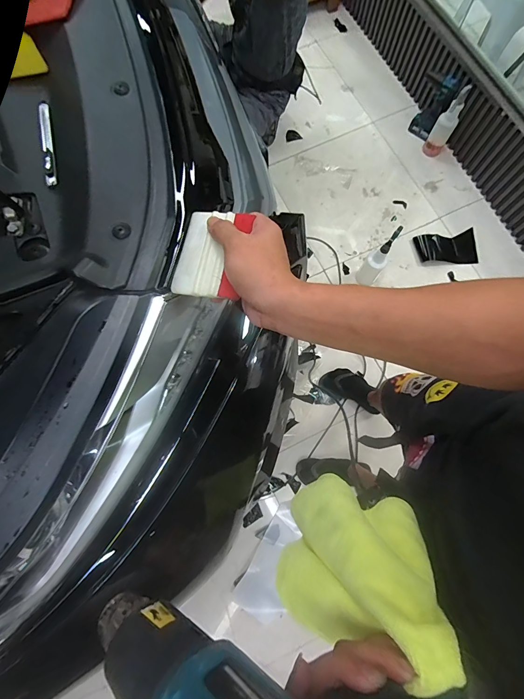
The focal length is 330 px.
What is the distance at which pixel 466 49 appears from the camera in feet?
4.55

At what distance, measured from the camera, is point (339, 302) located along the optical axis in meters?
0.29

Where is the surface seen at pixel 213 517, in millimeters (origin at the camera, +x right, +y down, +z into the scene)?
(-67, 233, 463)

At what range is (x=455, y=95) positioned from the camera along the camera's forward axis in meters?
1.41

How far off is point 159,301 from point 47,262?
0.12 m

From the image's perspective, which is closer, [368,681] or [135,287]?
[368,681]

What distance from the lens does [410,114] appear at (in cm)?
166.4

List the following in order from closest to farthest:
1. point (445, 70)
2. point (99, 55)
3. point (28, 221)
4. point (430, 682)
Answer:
point (430, 682)
point (28, 221)
point (99, 55)
point (445, 70)

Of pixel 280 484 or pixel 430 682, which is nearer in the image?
pixel 430 682

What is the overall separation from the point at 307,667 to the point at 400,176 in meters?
1.84

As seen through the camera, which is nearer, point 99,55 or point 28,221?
point 28,221

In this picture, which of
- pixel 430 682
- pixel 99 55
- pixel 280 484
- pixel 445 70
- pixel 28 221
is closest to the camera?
pixel 430 682

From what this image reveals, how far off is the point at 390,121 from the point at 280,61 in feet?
2.40

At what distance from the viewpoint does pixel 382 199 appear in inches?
61.73

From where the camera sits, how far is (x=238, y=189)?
451 millimetres

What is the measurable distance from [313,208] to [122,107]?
1.28 meters

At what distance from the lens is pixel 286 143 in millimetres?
1643

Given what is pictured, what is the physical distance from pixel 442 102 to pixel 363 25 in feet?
2.48

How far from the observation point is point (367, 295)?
0.948 feet

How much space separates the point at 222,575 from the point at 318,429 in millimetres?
612

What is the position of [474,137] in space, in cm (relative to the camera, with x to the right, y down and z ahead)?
(94.6, -94.0, 148.7)

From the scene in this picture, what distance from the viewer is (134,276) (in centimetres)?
32.9

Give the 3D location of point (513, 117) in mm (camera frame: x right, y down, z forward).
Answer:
(1005, -925, 1337)
